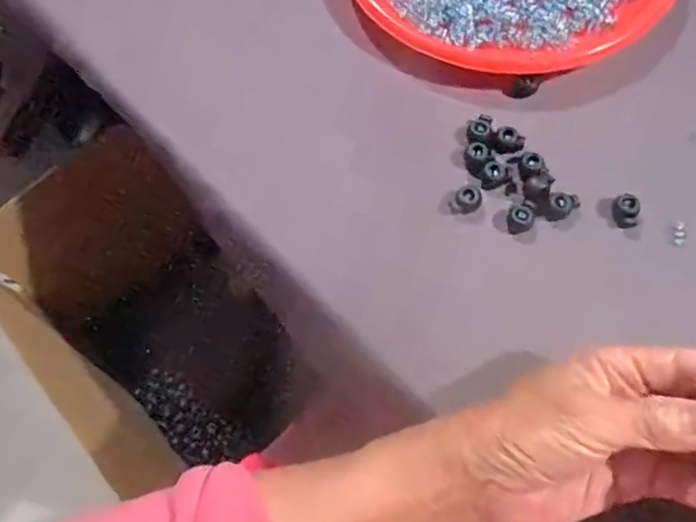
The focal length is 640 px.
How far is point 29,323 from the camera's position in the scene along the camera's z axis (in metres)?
0.653

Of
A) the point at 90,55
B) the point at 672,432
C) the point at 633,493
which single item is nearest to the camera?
the point at 672,432

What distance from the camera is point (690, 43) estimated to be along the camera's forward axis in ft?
1.315

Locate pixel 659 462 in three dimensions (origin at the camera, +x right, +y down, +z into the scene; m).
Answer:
(0.143, 0.091, 0.289)

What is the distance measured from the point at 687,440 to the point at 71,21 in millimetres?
565

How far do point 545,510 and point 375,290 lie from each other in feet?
0.519

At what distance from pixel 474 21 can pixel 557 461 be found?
0.923ft

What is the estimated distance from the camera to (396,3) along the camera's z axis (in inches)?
16.65

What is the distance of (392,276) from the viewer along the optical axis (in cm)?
39.6

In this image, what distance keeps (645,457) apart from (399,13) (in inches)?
11.90

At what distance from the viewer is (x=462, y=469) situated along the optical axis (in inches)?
11.35

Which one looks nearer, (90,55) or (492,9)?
(492,9)

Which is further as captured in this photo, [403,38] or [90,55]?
[90,55]

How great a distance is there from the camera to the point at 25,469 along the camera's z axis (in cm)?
108.7

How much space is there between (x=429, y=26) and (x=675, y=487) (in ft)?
0.985

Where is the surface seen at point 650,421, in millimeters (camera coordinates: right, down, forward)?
(126, 66, 264)

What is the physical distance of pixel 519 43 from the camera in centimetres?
40.8

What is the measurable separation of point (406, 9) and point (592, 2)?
124mm

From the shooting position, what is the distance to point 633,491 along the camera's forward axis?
0.290 metres

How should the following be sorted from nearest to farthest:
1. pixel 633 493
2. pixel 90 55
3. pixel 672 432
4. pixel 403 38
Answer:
pixel 672 432, pixel 633 493, pixel 403 38, pixel 90 55

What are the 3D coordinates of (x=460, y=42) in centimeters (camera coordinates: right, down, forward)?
(7.4, -14.3, 40.9)

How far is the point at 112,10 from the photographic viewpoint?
0.580m

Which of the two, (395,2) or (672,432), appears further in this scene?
(395,2)
